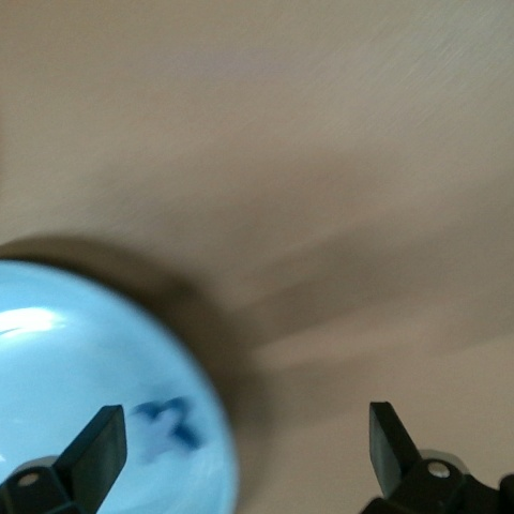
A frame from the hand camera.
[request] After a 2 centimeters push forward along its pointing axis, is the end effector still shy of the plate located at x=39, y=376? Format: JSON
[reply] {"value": true}
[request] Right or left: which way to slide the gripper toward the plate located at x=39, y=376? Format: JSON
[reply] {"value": "left"}
